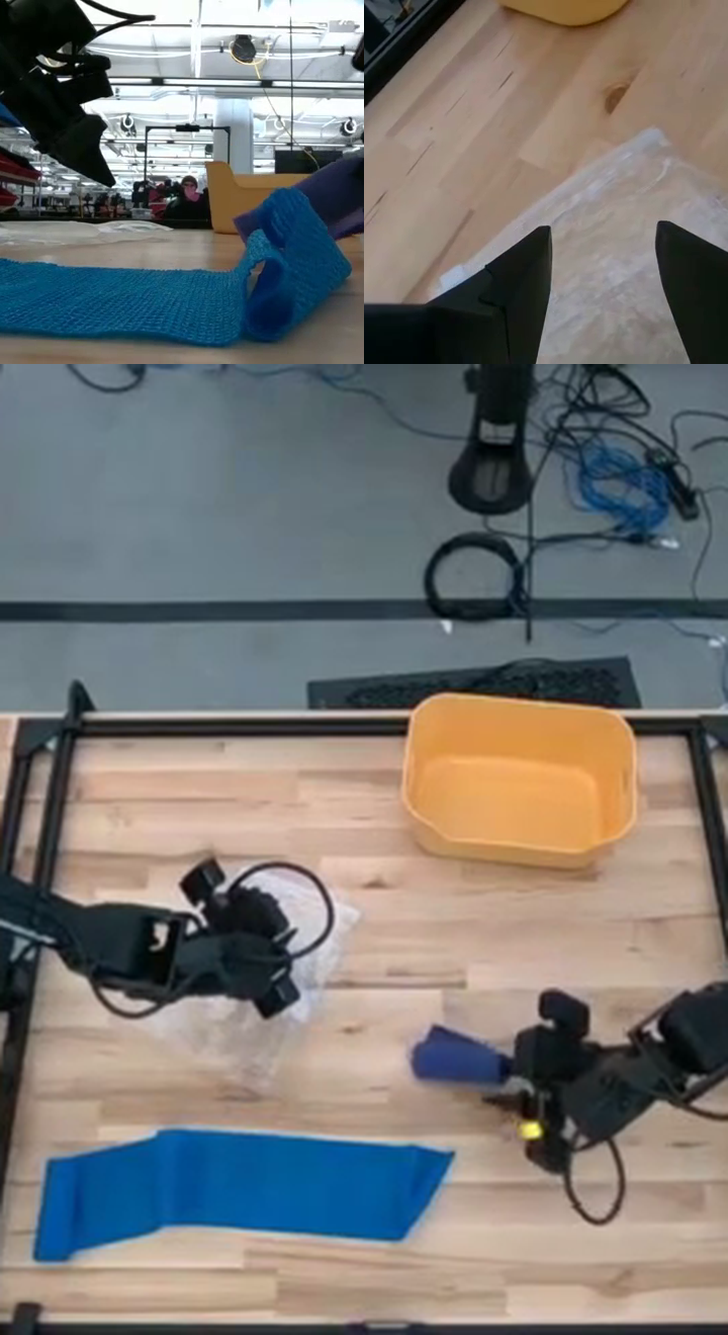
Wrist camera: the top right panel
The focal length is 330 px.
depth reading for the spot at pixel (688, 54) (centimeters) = 22.7
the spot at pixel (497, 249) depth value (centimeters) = 20.5
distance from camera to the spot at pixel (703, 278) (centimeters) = 7.2
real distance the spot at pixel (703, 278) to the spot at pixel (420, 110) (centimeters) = 28.0
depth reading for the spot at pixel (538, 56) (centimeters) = 27.9
